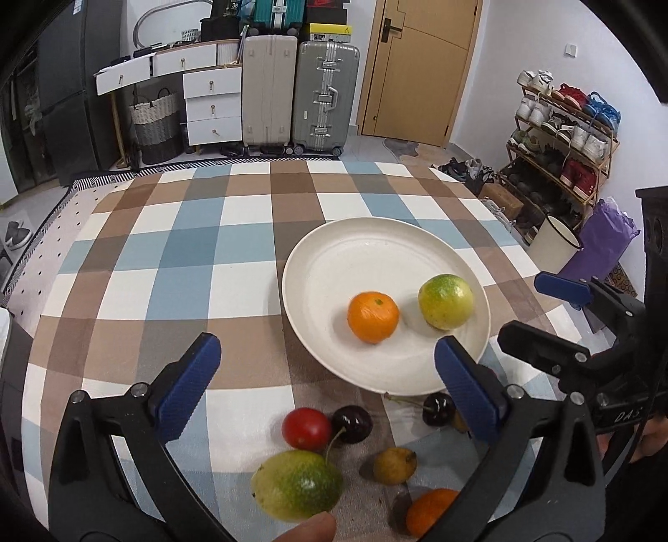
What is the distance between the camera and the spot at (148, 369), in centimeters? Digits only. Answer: 17.9
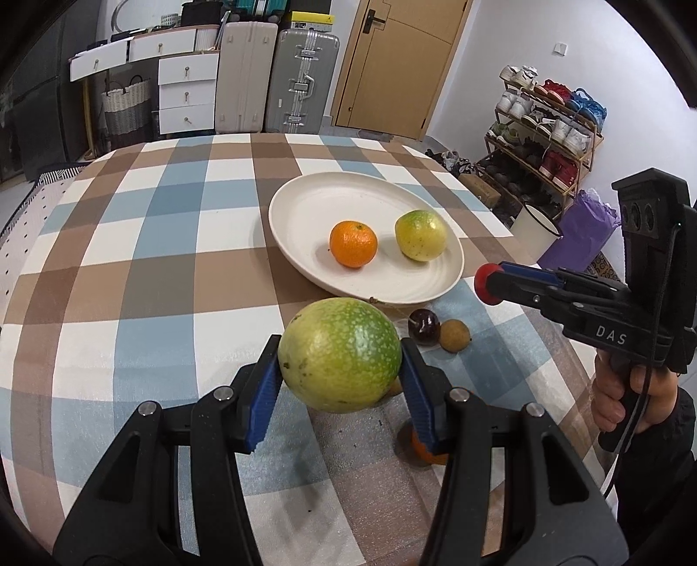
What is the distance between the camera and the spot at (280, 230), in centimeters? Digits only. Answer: 26.0
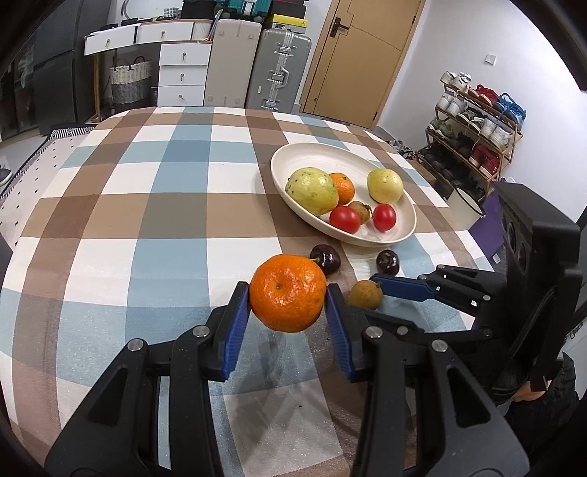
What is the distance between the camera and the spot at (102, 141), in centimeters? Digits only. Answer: 28.5
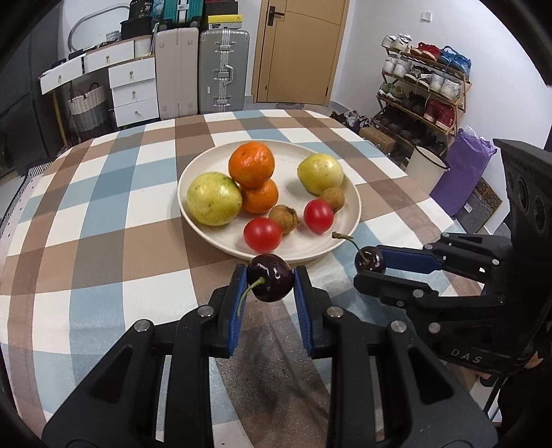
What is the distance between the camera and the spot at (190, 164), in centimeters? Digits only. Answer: 25.6
